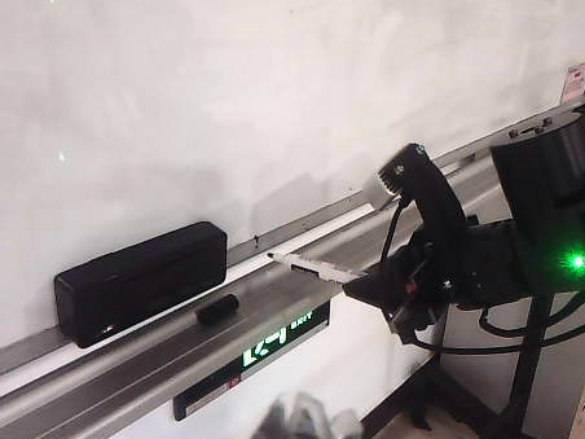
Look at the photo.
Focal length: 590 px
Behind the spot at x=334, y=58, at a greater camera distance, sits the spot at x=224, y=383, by 57.3 centimetres.
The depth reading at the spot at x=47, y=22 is 33.7 centimetres.
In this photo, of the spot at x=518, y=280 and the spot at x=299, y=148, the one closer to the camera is the spot at x=518, y=280.
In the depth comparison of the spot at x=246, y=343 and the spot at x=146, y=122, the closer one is the spot at x=146, y=122.
